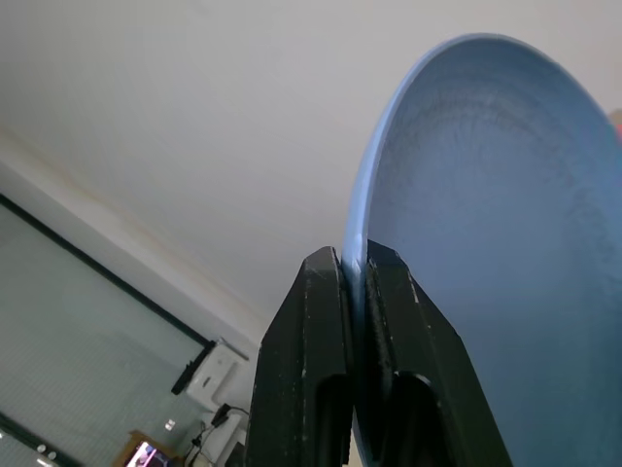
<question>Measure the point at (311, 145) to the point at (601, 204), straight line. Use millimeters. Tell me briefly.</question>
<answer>The estimated distance from the point at (601, 204) to the point at (311, 145) is 705 mm.</answer>
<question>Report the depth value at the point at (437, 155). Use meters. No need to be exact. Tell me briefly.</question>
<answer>The camera is separated from the point at (437, 155) by 0.14 m.</answer>
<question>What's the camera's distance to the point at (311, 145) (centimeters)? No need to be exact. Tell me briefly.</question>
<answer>In this image, the depth of the point at (311, 145) is roughly 86 cm.</answer>
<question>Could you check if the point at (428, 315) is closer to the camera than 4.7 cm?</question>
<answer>no</answer>
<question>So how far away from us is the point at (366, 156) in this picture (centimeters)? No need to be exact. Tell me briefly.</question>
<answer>The range from the camera to the point at (366, 156) is 9 cm.</answer>
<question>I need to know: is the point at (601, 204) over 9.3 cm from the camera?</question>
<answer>yes</answer>
